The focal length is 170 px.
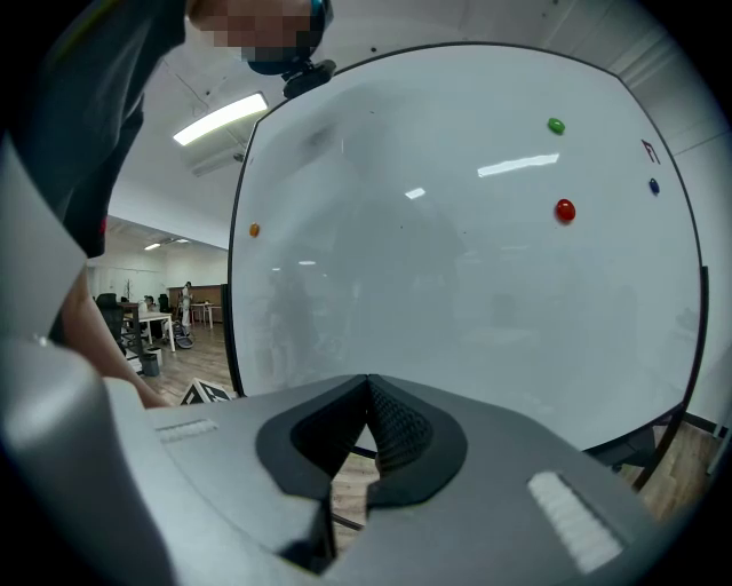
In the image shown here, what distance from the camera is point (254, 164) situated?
0.374 metres

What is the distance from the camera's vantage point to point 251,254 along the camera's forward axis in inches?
14.09

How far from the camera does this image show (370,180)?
0.245 meters

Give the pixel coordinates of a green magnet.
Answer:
[557,125]

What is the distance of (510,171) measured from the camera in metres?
0.167

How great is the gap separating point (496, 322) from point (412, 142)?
0.286 meters

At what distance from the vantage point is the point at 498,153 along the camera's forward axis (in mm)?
171

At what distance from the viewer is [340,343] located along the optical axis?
0.876 feet

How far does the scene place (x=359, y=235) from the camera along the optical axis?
9.93 inches

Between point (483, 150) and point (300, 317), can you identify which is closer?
point (483, 150)

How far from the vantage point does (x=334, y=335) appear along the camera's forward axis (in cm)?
27.1

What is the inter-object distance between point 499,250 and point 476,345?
12.2cm

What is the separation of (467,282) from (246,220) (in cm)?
49.4

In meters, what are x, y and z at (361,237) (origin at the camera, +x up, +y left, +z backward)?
(0.076, 0.009, -0.251)

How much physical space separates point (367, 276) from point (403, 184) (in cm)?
14.4

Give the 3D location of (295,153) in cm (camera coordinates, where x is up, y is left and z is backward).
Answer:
(30.0, 16.1, -31.1)

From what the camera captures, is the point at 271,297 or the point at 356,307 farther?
the point at 271,297

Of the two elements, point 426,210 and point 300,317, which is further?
point 300,317
